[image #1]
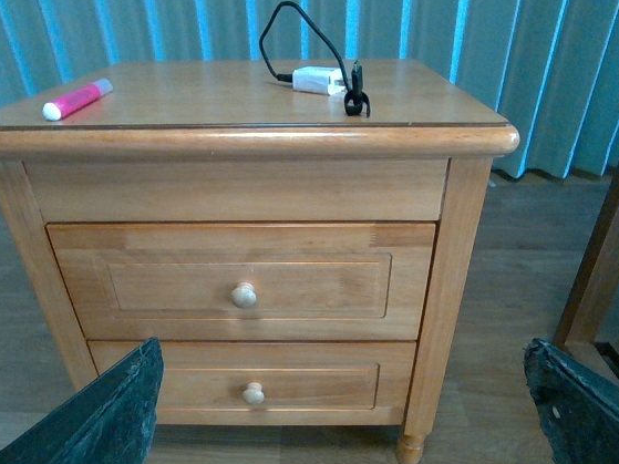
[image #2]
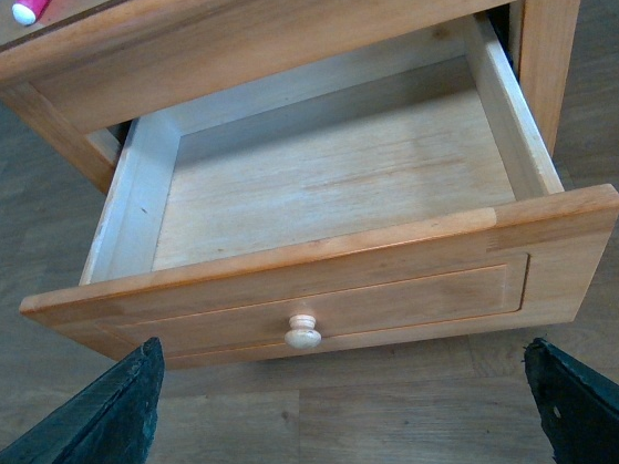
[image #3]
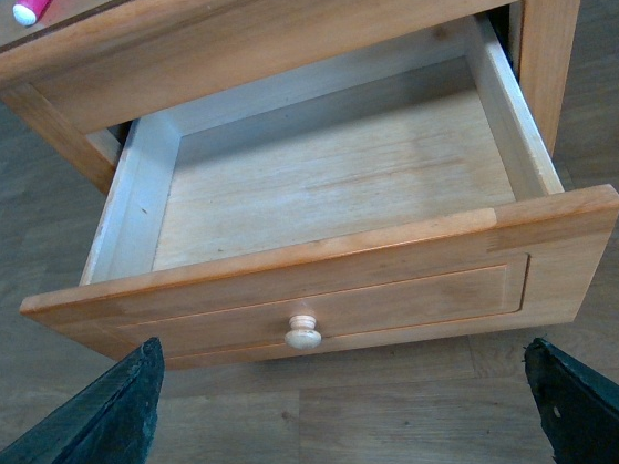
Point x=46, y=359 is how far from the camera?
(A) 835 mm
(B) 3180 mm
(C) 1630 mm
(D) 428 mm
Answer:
A
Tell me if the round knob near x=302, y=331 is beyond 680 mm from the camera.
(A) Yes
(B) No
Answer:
B
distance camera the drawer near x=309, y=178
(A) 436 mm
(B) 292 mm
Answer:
A
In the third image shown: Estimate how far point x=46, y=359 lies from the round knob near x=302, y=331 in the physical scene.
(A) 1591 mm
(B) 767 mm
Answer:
B
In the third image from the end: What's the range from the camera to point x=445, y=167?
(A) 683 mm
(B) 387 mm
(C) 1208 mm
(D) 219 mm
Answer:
B
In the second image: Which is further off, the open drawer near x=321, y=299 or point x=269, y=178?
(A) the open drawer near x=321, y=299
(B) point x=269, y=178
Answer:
B
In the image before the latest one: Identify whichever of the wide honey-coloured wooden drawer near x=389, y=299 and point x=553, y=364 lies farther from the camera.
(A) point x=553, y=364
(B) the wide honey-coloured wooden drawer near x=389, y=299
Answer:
B
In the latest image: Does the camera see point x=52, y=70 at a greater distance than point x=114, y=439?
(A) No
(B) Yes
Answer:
B
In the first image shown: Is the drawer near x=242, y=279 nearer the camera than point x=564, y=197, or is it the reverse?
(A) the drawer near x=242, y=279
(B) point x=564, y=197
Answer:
A
